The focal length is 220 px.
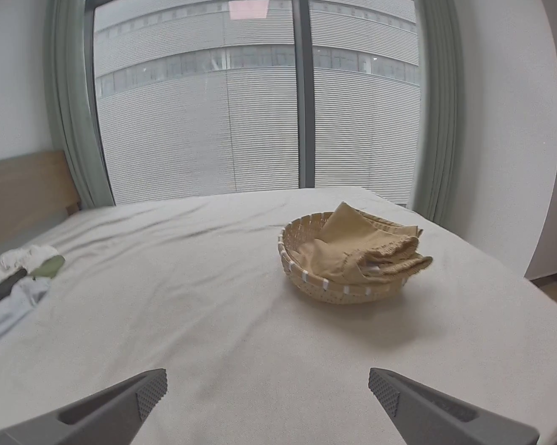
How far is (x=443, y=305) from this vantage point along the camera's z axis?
327 millimetres

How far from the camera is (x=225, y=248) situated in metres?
0.574

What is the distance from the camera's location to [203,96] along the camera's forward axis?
1253mm

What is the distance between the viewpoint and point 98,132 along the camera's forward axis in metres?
1.160

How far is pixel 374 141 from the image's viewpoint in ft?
4.558

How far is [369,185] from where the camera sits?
1474mm

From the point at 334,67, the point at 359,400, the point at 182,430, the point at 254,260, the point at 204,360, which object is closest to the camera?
the point at 182,430

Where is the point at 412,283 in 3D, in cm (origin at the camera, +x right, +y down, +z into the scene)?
(27.5, 11.4, 39.2)

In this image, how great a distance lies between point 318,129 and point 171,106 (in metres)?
0.928

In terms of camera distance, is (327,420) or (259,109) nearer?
(327,420)

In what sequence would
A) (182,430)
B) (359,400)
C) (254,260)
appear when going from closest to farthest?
1. (182,430)
2. (359,400)
3. (254,260)

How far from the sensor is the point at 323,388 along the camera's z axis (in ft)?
0.679

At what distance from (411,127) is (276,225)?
132.4 centimetres

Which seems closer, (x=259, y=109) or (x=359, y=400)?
(x=359, y=400)

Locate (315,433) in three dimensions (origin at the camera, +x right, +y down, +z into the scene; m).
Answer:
(0.042, 0.211, 0.156)

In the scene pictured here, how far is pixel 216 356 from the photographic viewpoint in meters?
0.249

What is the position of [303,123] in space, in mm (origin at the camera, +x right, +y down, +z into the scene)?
(157, -619, 1337)

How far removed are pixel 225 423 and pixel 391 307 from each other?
0.310 meters

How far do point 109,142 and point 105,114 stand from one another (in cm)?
19.4

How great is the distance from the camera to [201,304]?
1.178ft

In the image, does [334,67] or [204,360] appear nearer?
[204,360]

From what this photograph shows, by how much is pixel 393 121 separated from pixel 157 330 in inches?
65.98

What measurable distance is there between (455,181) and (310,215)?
150.7 centimetres
